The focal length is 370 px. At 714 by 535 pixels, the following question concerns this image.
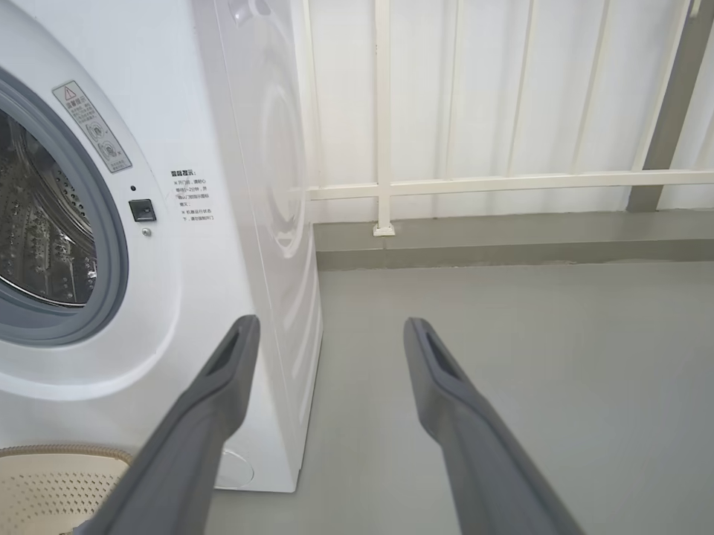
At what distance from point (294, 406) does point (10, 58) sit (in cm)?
52.1

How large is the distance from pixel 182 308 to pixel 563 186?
115.8cm

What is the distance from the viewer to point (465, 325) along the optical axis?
893 millimetres

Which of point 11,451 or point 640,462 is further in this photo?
point 640,462

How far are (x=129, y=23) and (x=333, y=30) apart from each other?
0.864 meters

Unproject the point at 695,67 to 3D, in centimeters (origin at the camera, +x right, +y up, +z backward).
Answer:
(91.2, 53.9, -101.2)

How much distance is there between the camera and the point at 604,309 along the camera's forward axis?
91.8 centimetres

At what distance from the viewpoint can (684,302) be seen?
3.024 ft

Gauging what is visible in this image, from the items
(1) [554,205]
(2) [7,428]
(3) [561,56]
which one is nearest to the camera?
(2) [7,428]

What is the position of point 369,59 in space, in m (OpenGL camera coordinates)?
(0.035, 0.574, -1.004)

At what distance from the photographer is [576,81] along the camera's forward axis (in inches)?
41.35

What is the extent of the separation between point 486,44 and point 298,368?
981 mm

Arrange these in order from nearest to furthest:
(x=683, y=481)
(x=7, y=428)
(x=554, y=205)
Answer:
(x=7, y=428) < (x=683, y=481) < (x=554, y=205)

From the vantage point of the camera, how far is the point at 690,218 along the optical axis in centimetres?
121.7

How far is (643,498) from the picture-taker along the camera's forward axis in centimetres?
52.3

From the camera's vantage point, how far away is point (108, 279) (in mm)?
371

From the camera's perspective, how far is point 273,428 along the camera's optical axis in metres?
0.451

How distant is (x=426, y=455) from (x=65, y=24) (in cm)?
68.6

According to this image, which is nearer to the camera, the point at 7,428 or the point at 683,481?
the point at 7,428

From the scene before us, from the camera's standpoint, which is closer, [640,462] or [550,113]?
[640,462]

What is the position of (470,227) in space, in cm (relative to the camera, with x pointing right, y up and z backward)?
(36.9, 13.0, -123.2)

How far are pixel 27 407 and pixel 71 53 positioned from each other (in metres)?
0.475

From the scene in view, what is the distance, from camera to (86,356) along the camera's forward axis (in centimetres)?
42.7
